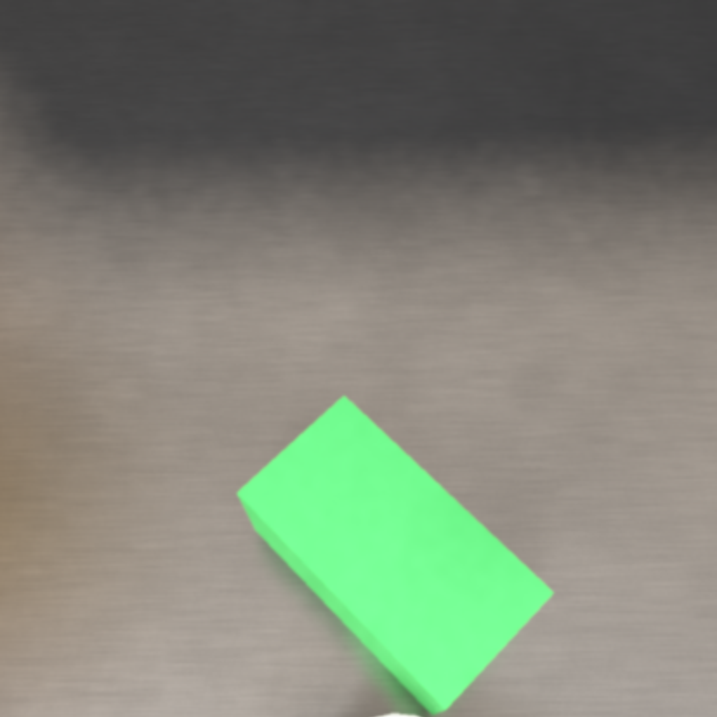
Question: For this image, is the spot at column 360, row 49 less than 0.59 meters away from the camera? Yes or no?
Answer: yes

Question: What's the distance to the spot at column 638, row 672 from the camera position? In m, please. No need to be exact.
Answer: approx. 0.23 meters

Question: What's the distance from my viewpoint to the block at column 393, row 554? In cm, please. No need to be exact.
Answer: approx. 20 centimeters

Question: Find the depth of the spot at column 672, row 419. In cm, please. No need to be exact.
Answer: approx. 26 centimeters

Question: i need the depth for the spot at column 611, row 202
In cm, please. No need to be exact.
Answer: approx. 29 centimeters

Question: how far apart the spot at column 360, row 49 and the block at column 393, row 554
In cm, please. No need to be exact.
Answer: approx. 20 centimeters

